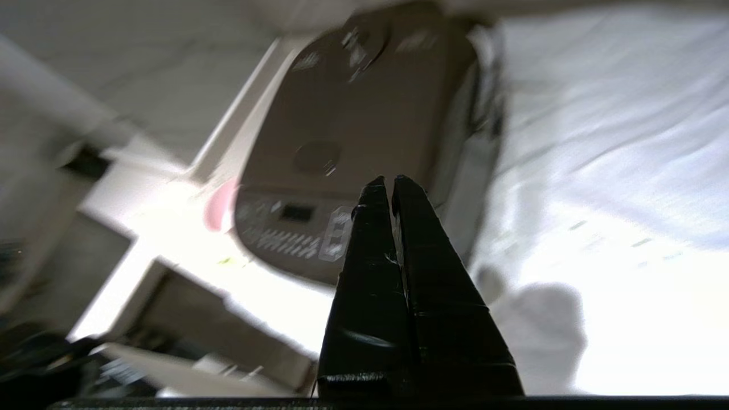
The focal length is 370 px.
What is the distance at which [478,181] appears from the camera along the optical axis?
1.378ft

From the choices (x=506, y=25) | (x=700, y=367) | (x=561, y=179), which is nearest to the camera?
(x=700, y=367)

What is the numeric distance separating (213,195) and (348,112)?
480 millimetres

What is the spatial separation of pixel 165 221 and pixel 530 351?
73.4 cm

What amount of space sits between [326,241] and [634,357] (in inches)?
11.72

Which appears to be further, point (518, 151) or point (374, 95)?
point (518, 151)

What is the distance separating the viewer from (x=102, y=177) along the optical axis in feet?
3.48

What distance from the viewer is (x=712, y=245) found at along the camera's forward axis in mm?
334

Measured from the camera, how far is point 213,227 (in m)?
0.70

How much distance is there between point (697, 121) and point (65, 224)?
1486 mm

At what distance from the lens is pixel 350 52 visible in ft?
1.34

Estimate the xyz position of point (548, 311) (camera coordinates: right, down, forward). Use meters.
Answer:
(0.190, 0.111, 0.381)

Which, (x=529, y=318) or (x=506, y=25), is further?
(x=506, y=25)

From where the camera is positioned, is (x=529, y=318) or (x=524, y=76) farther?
(x=524, y=76)

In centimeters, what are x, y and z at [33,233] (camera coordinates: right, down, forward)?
(-97.4, 8.5, 106.9)

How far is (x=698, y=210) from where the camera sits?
35.0 cm

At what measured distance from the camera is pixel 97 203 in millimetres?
1006

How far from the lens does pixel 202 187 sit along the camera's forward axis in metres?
0.78

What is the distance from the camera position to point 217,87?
2.676 ft

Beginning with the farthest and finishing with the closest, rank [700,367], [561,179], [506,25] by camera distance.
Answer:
[506,25] → [561,179] → [700,367]

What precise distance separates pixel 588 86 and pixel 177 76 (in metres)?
0.73

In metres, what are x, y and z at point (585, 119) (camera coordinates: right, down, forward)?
(0.283, -0.110, 0.471)

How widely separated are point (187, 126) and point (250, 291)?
1.377 feet
